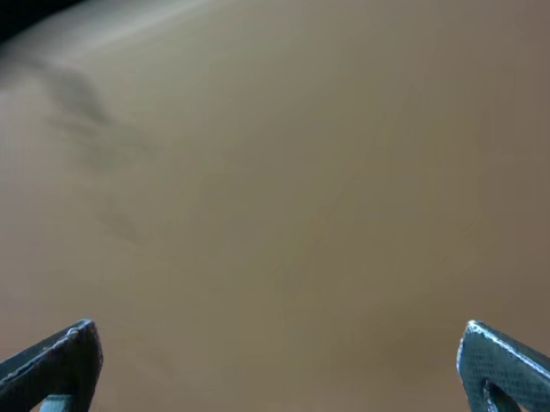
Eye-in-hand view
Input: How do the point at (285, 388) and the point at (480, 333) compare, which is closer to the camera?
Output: The nearer one is the point at (480, 333).
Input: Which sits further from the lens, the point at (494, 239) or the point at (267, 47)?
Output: The point at (494, 239) is farther.
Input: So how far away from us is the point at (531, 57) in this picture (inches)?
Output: It's roughly 16.2 inches from the lens.
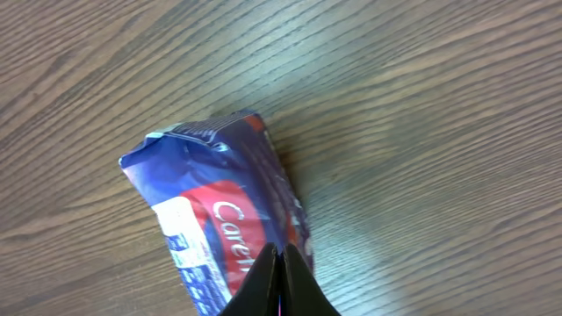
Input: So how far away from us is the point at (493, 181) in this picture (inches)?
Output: It's roughly 9.5 inches from the lens.
